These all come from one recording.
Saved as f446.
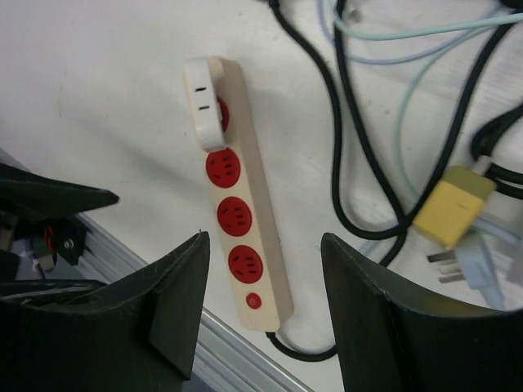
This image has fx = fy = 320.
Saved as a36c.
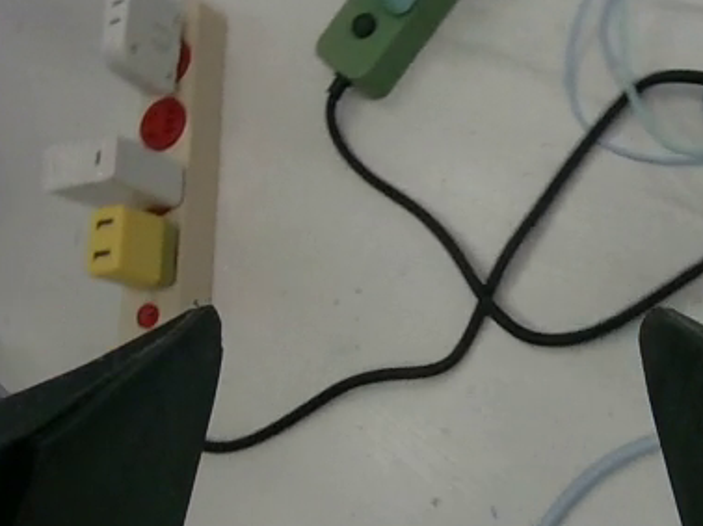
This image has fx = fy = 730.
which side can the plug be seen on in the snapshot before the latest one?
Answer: right
